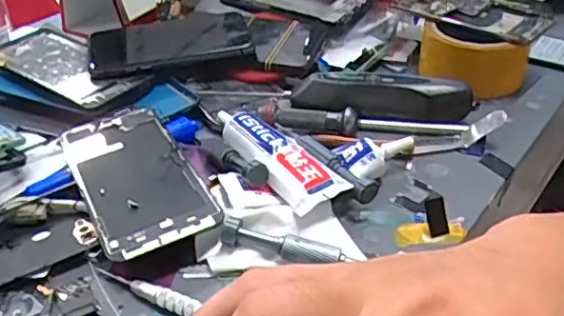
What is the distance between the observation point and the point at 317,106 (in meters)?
0.473

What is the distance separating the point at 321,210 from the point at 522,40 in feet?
0.822

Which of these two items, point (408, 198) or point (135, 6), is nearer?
point (408, 198)

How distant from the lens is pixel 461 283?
0.614 ft

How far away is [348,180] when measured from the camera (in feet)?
1.282

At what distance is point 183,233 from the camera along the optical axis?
13.78 inches

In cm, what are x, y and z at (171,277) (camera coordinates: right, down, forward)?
(-6.7, 7.2, 35.1)

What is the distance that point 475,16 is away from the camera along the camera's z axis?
540 mm

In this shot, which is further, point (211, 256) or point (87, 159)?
point (87, 159)

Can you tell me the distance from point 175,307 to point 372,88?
0.239 m

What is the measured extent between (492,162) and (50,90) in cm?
36.4

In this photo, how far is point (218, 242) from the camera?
14.07 inches

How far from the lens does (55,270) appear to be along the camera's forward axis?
1.156 feet

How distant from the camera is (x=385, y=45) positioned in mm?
583

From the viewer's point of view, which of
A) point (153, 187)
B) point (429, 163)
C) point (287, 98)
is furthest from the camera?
point (287, 98)

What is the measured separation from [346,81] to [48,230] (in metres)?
0.250

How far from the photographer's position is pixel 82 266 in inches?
14.03

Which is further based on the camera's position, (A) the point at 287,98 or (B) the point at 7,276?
(A) the point at 287,98

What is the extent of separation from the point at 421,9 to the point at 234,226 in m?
0.329

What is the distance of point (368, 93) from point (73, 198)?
0.780 ft

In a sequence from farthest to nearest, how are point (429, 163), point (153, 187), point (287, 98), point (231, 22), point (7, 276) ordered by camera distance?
point (231, 22)
point (287, 98)
point (429, 163)
point (153, 187)
point (7, 276)

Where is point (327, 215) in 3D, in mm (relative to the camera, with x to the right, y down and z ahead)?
(30, 38, 379)

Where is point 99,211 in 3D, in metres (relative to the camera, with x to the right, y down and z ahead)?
(-0.117, 0.034, 0.371)
